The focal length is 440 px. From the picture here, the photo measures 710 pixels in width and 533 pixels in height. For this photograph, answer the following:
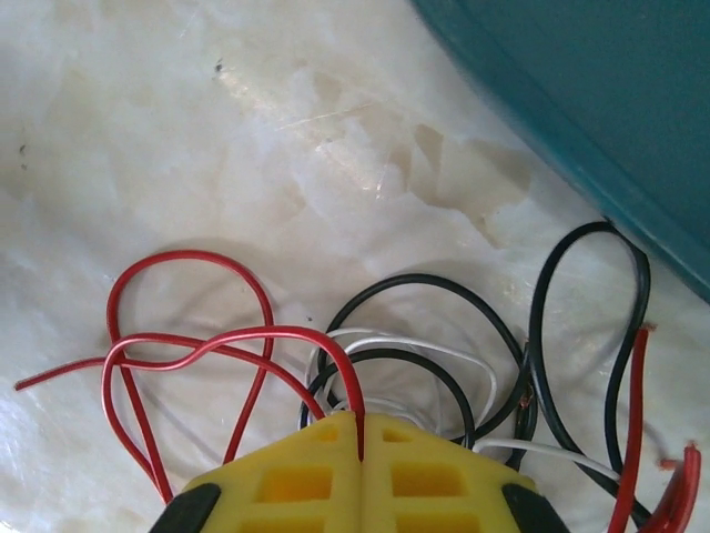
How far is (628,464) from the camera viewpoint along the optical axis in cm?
13.6

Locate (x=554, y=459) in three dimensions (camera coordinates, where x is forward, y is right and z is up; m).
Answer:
(0.152, 0.070, -0.066)

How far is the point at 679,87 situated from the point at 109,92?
0.580 ft

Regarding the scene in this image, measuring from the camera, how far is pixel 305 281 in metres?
0.151

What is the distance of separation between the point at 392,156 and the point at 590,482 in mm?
132

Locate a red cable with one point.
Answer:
[277, 332]

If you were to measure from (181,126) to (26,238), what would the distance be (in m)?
0.076

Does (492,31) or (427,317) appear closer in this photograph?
(492,31)

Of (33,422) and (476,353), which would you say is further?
(33,422)

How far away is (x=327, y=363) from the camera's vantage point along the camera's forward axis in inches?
6.09

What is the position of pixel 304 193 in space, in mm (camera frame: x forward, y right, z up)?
(145, -17, 26)

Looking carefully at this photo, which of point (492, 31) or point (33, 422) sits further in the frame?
point (33, 422)

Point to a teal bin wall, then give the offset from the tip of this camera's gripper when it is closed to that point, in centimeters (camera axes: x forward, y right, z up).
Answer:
(599, 111), offset (3.2, 7.0, 8.2)

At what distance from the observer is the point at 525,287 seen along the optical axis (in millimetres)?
142

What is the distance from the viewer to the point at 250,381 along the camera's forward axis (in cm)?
16.1

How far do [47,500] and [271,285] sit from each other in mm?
140

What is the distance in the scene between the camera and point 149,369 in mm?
161

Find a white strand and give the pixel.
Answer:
(444, 350)

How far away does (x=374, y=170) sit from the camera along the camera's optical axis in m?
0.141

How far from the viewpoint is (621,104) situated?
12.4 cm
